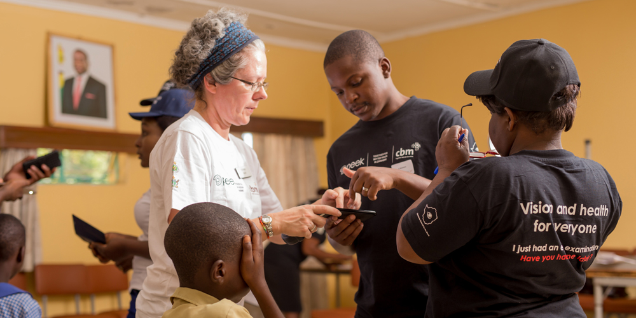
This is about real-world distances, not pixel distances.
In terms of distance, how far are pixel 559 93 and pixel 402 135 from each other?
79cm

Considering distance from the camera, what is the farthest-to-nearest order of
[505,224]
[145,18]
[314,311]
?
1. [145,18]
2. [314,311]
3. [505,224]

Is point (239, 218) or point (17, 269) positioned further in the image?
point (17, 269)

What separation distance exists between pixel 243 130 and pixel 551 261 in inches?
220

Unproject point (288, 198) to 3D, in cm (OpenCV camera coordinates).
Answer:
(-39, 53, 700)

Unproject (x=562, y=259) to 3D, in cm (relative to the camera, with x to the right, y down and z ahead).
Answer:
(59, 24, 126)

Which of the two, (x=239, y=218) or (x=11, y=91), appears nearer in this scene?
(x=239, y=218)

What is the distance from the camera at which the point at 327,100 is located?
7.75 metres

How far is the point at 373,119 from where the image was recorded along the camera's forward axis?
85.1 inches

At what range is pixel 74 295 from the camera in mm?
5207

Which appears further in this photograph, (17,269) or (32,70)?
(32,70)

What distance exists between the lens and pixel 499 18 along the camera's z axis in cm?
622

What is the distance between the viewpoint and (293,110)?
7.34 meters

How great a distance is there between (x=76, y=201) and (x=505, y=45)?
5.04 metres

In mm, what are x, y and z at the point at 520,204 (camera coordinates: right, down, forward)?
(470, 106, 1220)

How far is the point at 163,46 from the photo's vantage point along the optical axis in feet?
20.4

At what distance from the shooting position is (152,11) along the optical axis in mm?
5922

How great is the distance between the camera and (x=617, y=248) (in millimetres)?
5410

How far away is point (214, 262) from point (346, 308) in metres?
4.19

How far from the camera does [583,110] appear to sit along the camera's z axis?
564 cm

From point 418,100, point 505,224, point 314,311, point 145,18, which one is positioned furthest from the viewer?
point 145,18

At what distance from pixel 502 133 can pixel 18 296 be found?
6.41 ft

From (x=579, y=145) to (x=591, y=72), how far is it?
0.78m
